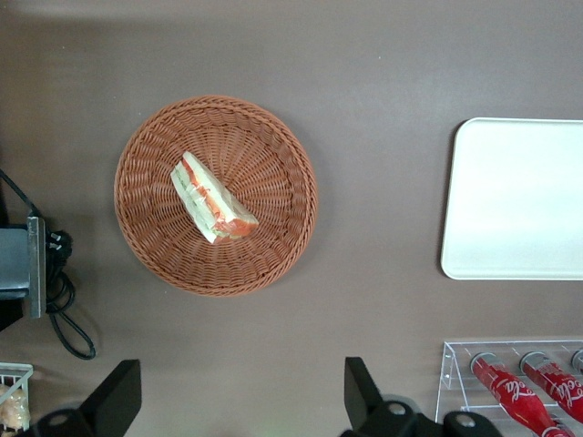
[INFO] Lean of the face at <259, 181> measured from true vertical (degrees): 87
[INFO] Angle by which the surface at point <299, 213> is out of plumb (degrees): 37
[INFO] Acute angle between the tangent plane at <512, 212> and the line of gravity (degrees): 90
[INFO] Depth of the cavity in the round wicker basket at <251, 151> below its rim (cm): 5
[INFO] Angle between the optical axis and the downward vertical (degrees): 10
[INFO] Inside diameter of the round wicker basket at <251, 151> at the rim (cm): 27
